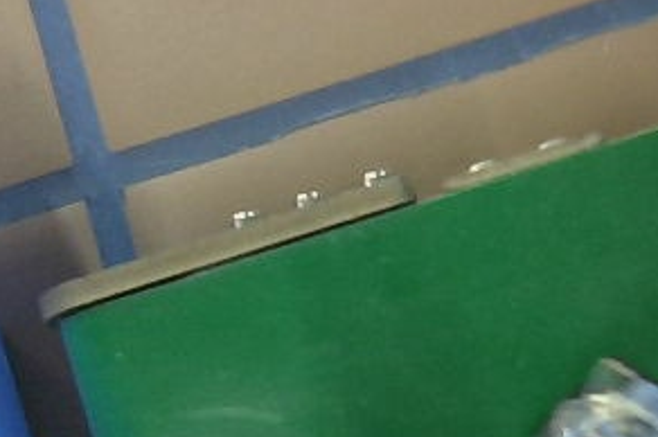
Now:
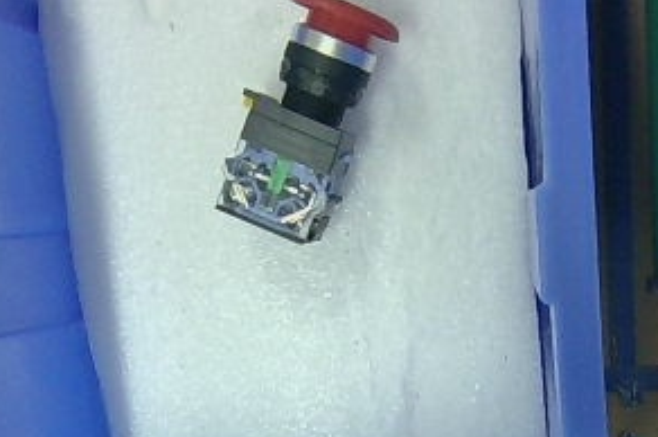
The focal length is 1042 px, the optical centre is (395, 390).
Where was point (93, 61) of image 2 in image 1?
out of view
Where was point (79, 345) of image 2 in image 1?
out of view
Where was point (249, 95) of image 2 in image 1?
out of view
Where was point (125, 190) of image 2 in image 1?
out of view
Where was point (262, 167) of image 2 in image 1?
out of view
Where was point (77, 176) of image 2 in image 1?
out of view
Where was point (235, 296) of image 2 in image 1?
out of view
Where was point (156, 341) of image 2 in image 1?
out of view
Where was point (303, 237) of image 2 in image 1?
out of view
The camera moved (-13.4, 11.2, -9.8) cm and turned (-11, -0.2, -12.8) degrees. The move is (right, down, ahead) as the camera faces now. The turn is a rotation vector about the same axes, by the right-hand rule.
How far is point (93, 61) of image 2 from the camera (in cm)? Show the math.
Same point in image 1: out of view, so can't triangulate
Depth by eye ≈ 37.2 cm
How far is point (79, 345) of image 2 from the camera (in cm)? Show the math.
Same point in image 1: out of view, so can't triangulate
Depth by eye ≈ 38.4 cm
